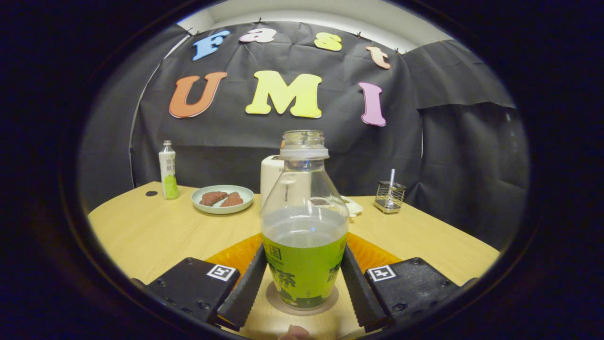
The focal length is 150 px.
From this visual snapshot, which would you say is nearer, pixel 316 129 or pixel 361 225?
pixel 361 225

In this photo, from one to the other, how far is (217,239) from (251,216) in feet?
0.452

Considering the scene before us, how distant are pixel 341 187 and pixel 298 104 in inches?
18.97

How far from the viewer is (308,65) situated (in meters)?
0.602

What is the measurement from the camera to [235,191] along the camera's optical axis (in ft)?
1.601

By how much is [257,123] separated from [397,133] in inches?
30.08

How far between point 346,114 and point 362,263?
721 millimetres

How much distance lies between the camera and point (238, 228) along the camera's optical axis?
29.3 cm

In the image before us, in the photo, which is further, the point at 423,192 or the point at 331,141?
the point at 423,192

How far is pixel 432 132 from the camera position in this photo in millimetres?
704

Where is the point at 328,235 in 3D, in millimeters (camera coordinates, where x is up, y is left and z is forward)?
(-47, -15, 91)

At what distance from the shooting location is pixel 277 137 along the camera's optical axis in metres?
0.609

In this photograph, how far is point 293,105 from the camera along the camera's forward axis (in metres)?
0.612

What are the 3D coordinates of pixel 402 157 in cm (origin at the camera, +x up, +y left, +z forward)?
(11.0, -58.2, 78.0)

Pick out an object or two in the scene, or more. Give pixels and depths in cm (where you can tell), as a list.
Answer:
- round coaster (325, 308)
- desk (155, 232)
- orange mat (373, 255): 9.2 cm
- plate (222, 199): 42.1 cm
- wire holder (389, 196)
- bottle (304, 226): 9.1 cm

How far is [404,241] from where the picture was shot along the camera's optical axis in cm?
26.0

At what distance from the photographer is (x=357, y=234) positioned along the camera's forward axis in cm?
31.1

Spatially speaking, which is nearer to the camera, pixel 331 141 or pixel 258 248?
pixel 258 248
